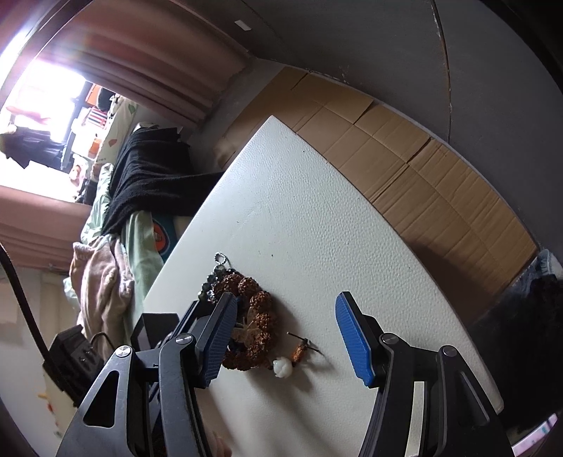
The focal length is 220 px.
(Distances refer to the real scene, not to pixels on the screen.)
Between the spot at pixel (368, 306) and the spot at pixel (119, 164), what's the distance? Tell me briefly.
Around 1.217 metres, point to point.
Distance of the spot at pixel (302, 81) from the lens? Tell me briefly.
About 0.831 metres.
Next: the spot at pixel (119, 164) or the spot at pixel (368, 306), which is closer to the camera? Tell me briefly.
The spot at pixel (368, 306), it seems.
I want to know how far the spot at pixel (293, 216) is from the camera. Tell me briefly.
0.186 metres from the camera.
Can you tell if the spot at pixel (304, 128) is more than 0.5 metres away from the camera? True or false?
true
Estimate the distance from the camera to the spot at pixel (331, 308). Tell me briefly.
Close to 0.153 metres.
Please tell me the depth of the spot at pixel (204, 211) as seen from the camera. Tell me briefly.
0.276 metres or so.
